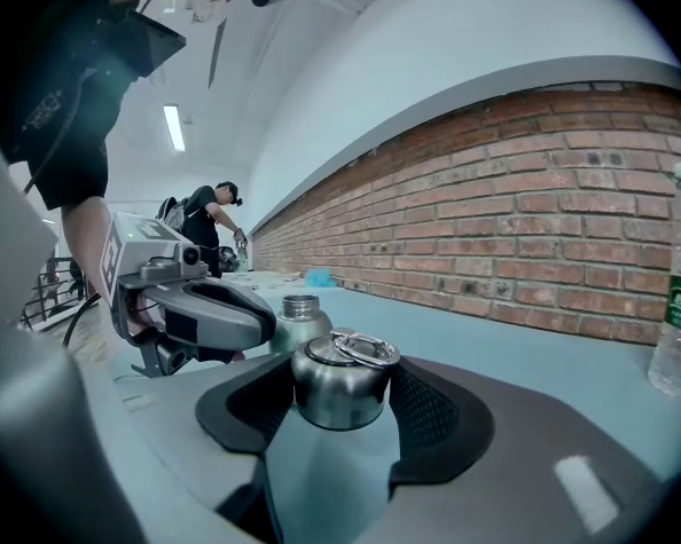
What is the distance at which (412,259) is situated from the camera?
57.5 cm

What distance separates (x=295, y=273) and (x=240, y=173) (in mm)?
3534

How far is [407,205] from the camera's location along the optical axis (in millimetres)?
581

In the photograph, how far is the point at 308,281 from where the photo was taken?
3.030 feet

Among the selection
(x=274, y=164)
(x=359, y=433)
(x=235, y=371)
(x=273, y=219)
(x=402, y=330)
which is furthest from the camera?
(x=273, y=219)

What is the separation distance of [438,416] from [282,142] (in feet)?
6.579

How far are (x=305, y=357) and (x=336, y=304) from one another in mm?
505

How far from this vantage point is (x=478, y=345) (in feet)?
0.852

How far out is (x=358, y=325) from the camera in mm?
393

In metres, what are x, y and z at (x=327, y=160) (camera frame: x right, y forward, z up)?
(-0.067, 0.770, 0.547)

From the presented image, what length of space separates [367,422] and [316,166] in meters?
1.021

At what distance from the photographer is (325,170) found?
0.861 m

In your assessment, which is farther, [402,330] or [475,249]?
[475,249]

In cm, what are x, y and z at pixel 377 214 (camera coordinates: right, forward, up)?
(15.5, 69.8, 24.2)

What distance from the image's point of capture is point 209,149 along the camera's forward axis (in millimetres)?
2519

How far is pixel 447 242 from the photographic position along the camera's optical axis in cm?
47.0

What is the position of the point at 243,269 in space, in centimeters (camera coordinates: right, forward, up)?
(-92.1, 152.9, 2.6)

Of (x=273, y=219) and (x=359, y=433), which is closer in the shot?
(x=359, y=433)

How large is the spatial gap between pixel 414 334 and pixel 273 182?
1838 millimetres

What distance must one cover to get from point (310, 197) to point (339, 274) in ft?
2.171

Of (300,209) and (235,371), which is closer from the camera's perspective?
(235,371)

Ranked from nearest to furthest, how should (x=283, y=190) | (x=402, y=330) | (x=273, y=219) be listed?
(x=402, y=330) → (x=283, y=190) → (x=273, y=219)

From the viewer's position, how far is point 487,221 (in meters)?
0.371
